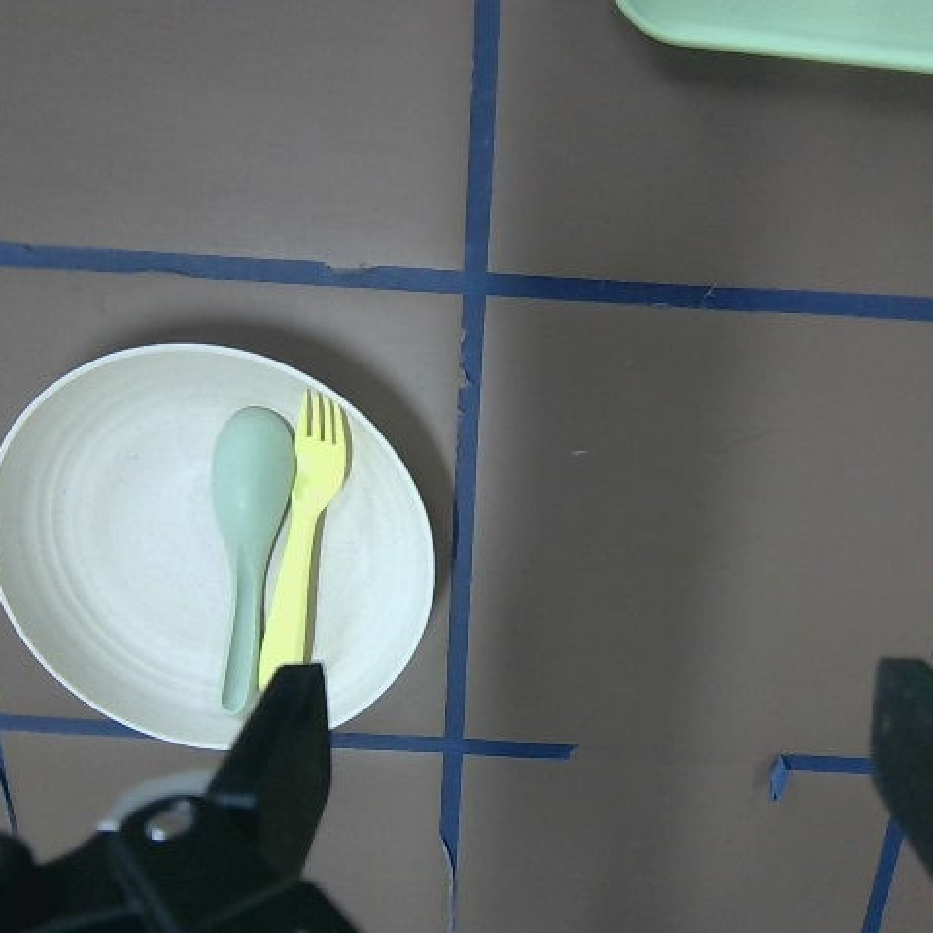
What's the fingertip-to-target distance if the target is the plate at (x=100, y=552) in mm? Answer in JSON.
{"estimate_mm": 341}
